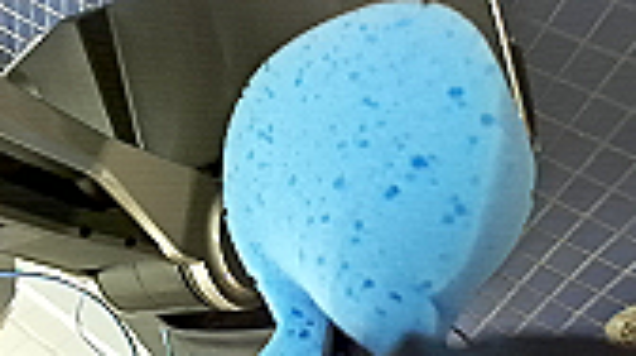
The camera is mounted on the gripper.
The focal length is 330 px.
Tell me the distance from the viewpoint to pixel (x=100, y=66). (Unit: cm)
40.6
Tell me the distance from the viewpoint to pixel (x=77, y=251). (Unit: cm)
24.9
Tell me the distance from the viewpoint to pixel (x=43, y=20). (Unit: cm)
77.1
